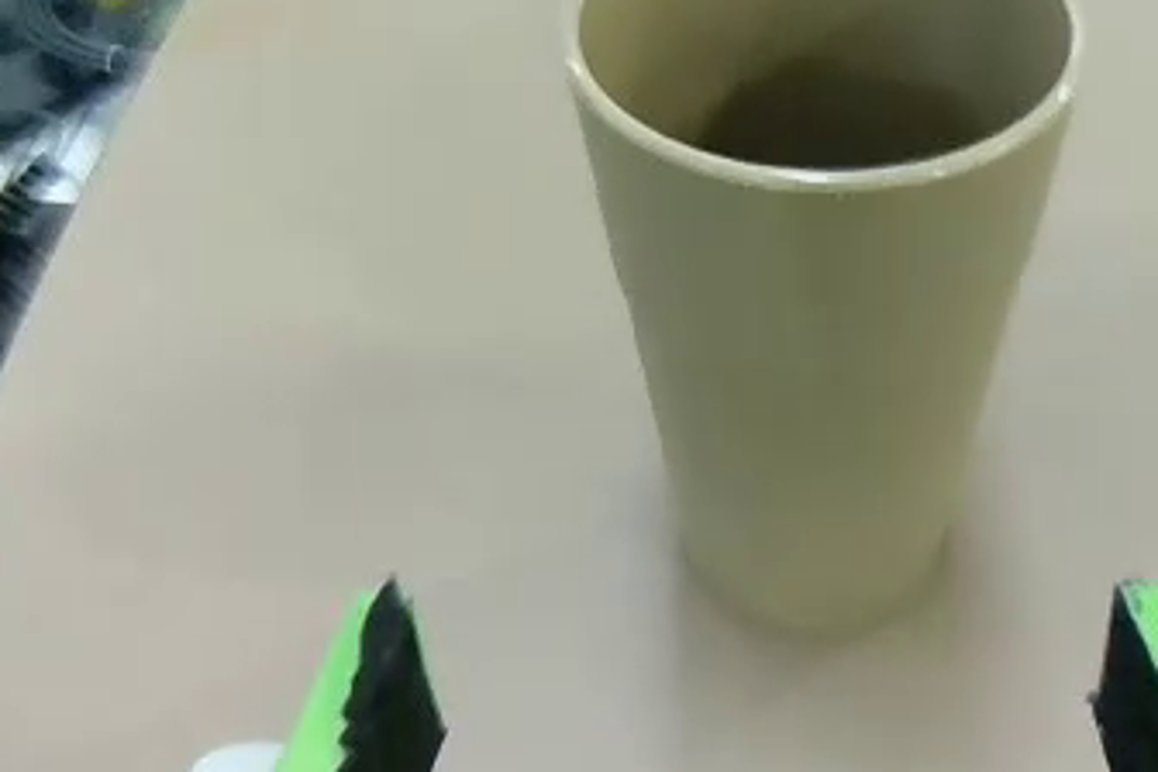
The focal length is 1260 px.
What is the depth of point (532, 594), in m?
0.302
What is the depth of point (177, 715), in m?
0.275
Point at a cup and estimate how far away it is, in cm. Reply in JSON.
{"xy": [828, 232], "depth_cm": 18.5}
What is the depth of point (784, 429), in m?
0.226
